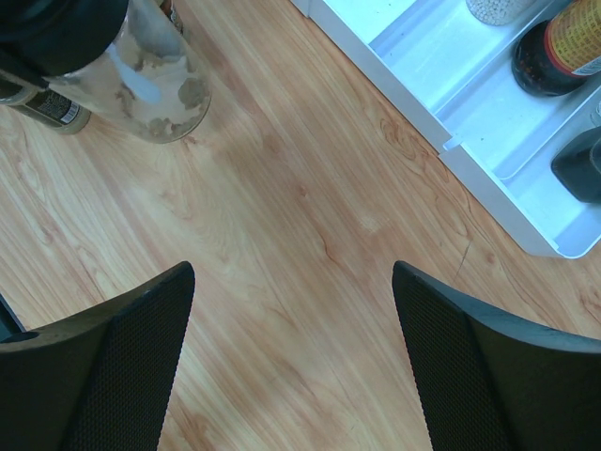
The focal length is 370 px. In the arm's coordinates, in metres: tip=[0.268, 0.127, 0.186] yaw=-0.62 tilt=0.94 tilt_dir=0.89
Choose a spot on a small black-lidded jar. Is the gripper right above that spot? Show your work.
Small black-lidded jar: at (577, 164)
Where the gripper would land: (279, 262)
Offset right in the picture ≈ 0.252 m
Offset up in the picture ≈ 0.082 m
Picture right, in the arm's axes = (cos(yaw), sin(yaw)) = (cos(-0.62), sin(-0.62)) = (0.814, -0.581)
Picture up, in the arm's axes = (-sin(yaw), cos(yaw)) = (0.581, 0.814)
Move = offset right × picture right + offset up × picture up = 0.252 × (0.814, -0.581) + 0.082 × (0.581, 0.814) = (0.253, -0.080) m
Target = tip + move = (0.268, 0.127) + (0.253, -0.080) = (0.521, 0.047) m
Distance to move = √(0.253² + (-0.080)²) = 0.265 m
Lined up (within 0.02 m)? 0.265 ≥ 0.02, so no
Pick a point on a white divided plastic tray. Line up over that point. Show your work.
White divided plastic tray: at (441, 65)
Where the gripper would land: (279, 262)
Offset right in the picture ≈ 0.148 m
Offset up in the picture ≈ 0.180 m
Picture right, in the arm's axes = (cos(yaw), sin(yaw)) = (cos(-0.62), sin(-0.62)) = (0.814, -0.581)
Picture up, in the arm's axes = (-sin(yaw), cos(yaw)) = (0.581, 0.814)
Move = offset right × picture right + offset up × picture up = 0.148 × (0.814, -0.581) + 0.180 × (0.581, 0.814) = (0.225, 0.061) m
Target = tip + move = (0.268, 0.127) + (0.225, 0.061) = (0.493, 0.188) m
Distance to move = √(0.225² + 0.061²) = 0.233 m
Lined up before moving (within 0.02 m)? 0.233 ≥ 0.02, so no
